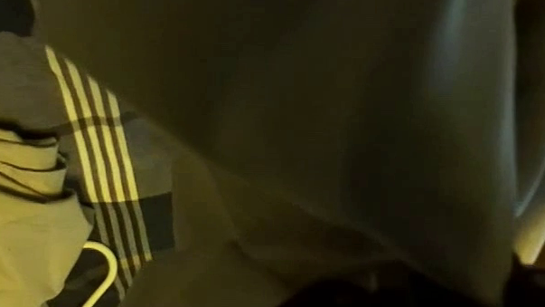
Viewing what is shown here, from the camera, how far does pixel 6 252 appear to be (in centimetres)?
50.5

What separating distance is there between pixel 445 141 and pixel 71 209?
44.1 centimetres

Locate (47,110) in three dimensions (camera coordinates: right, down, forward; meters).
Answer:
(-0.161, -0.031, 0.495)

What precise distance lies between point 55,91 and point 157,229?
16.2 cm

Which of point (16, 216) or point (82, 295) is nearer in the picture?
point (16, 216)

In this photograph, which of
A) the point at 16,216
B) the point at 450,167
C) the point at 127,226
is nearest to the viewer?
the point at 450,167

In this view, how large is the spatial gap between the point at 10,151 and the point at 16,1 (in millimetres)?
103

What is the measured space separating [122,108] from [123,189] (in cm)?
7.7

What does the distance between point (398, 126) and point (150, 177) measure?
1.543 ft

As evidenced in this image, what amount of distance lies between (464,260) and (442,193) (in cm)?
1.3

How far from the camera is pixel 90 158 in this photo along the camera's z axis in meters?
0.53

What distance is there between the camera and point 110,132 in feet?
1.72

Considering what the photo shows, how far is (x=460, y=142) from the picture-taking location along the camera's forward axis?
0.12m

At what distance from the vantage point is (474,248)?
12.0cm

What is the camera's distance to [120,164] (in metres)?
0.55

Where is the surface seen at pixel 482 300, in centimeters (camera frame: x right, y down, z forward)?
(3.9, 2.7, 12.0)

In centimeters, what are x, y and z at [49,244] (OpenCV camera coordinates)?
(-16.9, 7.0, 51.9)

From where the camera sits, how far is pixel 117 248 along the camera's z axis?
23.26 inches

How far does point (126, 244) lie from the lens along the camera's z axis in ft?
1.94

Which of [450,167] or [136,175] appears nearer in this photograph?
[450,167]

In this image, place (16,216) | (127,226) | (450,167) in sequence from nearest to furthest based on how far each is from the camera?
(450,167), (16,216), (127,226)

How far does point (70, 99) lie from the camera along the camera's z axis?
1.633ft

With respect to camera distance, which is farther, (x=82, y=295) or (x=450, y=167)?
(x=82, y=295)
